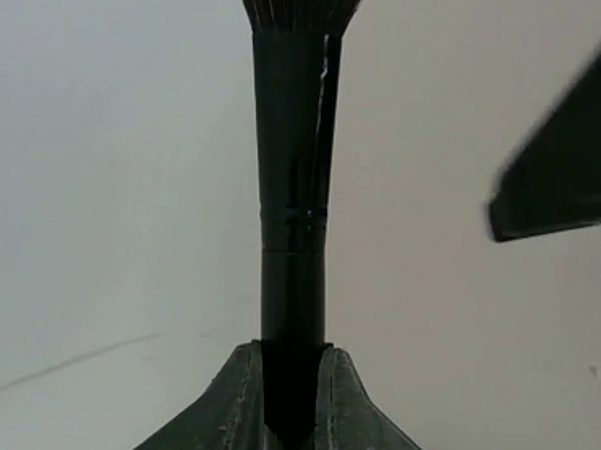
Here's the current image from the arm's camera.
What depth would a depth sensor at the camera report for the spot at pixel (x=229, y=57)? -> 51.5 cm
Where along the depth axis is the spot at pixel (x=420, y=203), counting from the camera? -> 53.9 cm
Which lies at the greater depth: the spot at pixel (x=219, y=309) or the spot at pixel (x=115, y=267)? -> the spot at pixel (x=219, y=309)
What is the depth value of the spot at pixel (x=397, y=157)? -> 54.6 cm
